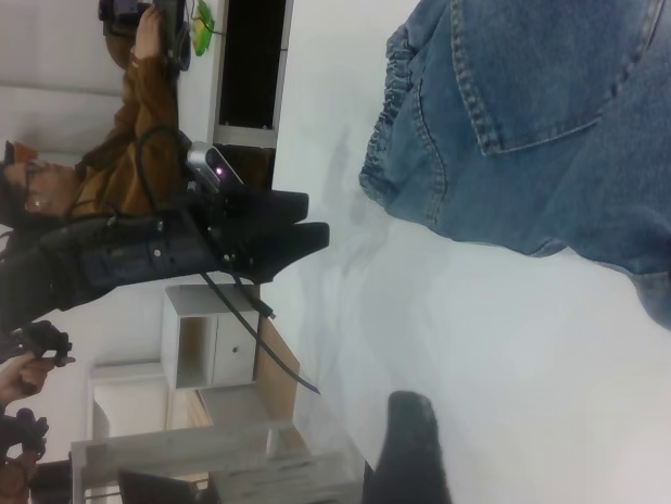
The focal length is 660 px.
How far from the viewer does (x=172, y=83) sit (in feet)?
7.242

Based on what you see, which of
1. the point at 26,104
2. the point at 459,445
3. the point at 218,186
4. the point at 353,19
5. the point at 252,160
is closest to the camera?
the point at 459,445

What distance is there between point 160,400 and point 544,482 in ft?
9.002

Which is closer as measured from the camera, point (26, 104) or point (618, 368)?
point (618, 368)

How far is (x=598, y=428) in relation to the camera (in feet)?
1.168

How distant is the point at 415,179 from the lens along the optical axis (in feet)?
1.473

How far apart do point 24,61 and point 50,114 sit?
21.0cm

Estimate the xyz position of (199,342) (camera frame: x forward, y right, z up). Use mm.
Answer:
(2670, -552, -368)

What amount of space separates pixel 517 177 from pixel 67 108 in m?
2.550

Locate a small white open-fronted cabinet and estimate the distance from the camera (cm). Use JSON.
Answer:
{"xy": [205, 339], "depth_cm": 267.4}

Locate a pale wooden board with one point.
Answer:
[274,374]

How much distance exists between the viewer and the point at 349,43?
24.94 inches

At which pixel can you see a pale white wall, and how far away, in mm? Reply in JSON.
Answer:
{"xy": [53, 124], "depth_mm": 2594}

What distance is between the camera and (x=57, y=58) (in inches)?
99.08

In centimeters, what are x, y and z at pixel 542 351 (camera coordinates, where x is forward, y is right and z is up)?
(39.4, 12.2, -5.9)

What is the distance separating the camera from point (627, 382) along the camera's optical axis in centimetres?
33.9

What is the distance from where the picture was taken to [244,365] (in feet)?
9.031

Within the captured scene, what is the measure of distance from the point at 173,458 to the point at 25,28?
1.793m

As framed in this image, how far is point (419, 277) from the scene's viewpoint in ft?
1.689
